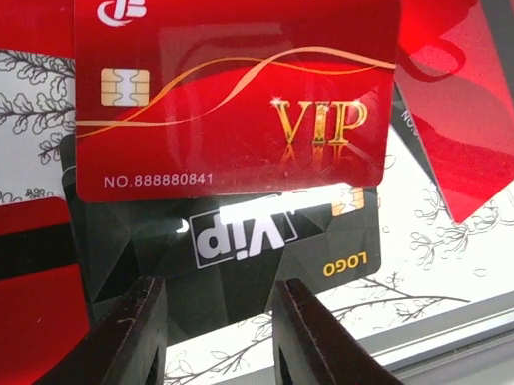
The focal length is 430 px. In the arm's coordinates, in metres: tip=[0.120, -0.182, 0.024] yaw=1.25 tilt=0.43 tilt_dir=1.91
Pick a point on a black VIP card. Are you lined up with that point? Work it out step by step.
Black VIP card: at (228, 245)
Spot straight below the gripper: (196, 263)
Offset right in the image ≈ 0.009 m
Offset up in the image ≈ 0.003 m
Image right, in the arm's axes = (cos(yaw), sin(yaw)) = (cos(1.25), sin(1.25)) = (0.315, 0.949)
Image up, in the arm's axes = (-sin(yaw), cos(yaw)) = (-0.949, 0.315)
Move = offset right * image right + offset up * image up = 0.009 * (0.315, 0.949) + 0.003 * (-0.949, 0.315) = (0.000, 0.009) m
Target = tip + move = (0.120, -0.182) + (0.000, 0.009) = (0.120, -0.173) m
Distance to move = sqrt(0.000^2 + 0.009^2) = 0.009 m
Lined up (within 0.02 m)? 0.009 < 0.02, so yes
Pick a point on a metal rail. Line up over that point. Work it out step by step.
Metal rail: at (507, 325)
Spot straight below the gripper: (196, 263)
Offset right in the image ≈ 0.120 m
Offset up in the image ≈ -0.047 m
Image right, in the arm's axes = (cos(yaw), sin(yaw)) = (cos(1.25), sin(1.25)) = (0.315, 0.949)
Image up, in the arm's axes = (-sin(yaw), cos(yaw)) = (-0.949, 0.315)
Move = offset right * image right + offset up * image up = 0.120 * (0.315, 0.949) + (-0.047) * (-0.949, 0.315) = (0.082, 0.099) m
Target = tip + move = (0.120, -0.182) + (0.082, 0.099) = (0.202, -0.083) m
Distance to move = sqrt(0.082^2 + 0.099^2) = 0.129 m
Lined up before the move (within 0.02 m)? 0.129 >= 0.02, so no
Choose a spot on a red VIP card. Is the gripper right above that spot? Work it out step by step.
Red VIP card: at (233, 96)
Spot straight below the gripper: (196, 263)
Offset right in the image ≈ 0.010 m
Offset up in the image ≈ 0.043 m
Image right, in the arm's axes = (cos(yaw), sin(yaw)) = (cos(1.25), sin(1.25)) = (0.315, 0.949)
Image up, in the arm's axes = (-sin(yaw), cos(yaw)) = (-0.949, 0.315)
Move = offset right * image right + offset up * image up = 0.010 * (0.315, 0.949) + 0.043 * (-0.949, 0.315) = (-0.038, 0.023) m
Target = tip + move = (0.120, -0.182) + (-0.038, 0.023) = (0.082, -0.159) m
Distance to move = sqrt((-0.038)^2 + 0.023^2) = 0.044 m
Lined up (within 0.02 m)? 0.044 >= 0.02, so no
